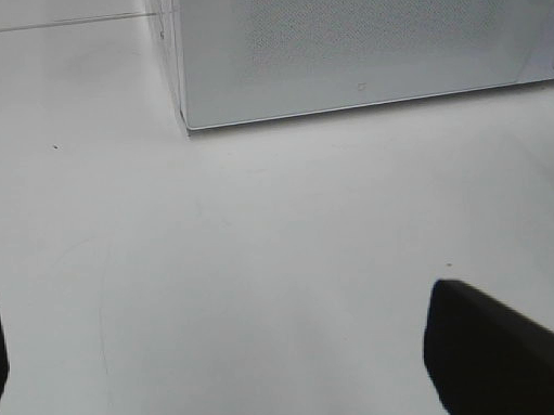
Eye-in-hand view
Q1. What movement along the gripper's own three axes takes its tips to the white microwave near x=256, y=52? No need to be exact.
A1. The fingertips need to go 4 centimeters right, 4 centimeters up and 41 centimeters forward.

